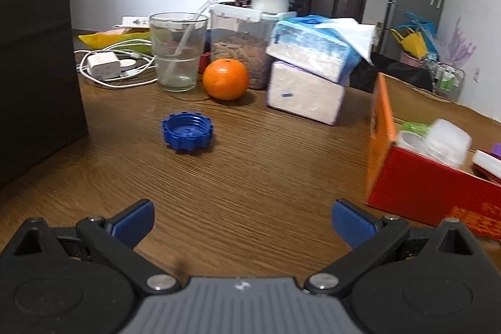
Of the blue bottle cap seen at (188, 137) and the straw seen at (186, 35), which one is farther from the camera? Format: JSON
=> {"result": "straw"}
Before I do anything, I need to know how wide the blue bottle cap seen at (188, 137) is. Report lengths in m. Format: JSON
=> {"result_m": 0.052}
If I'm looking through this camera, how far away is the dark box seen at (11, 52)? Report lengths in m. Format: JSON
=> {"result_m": 0.171}
